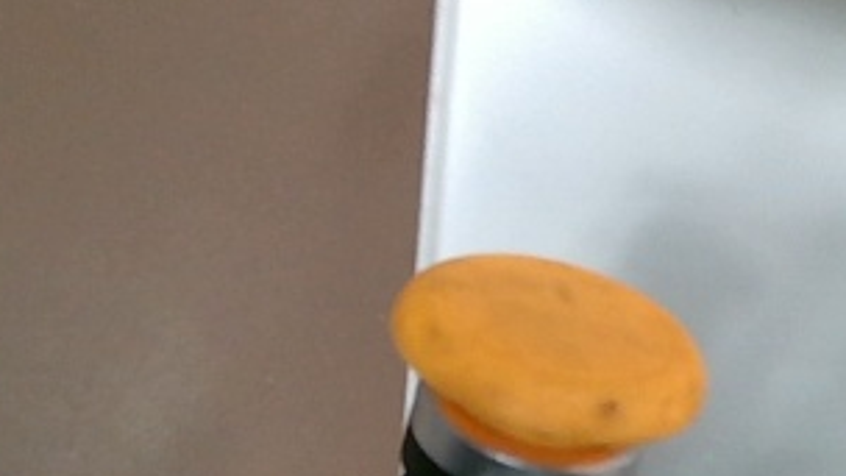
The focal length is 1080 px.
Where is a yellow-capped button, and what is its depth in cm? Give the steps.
Position in the image: (552, 363)
Endpoints: (395, 302), (694, 417)
Apparent size = √((694 - 395)² + (417 - 302)²) = 320 px
True size ≈ 3.8 cm
Depth = focal length · true size / apparent size = 1080 · 3.8 / 320 = 12.8 cm
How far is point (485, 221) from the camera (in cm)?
24.2
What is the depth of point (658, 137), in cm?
22.5
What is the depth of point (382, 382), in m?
0.496
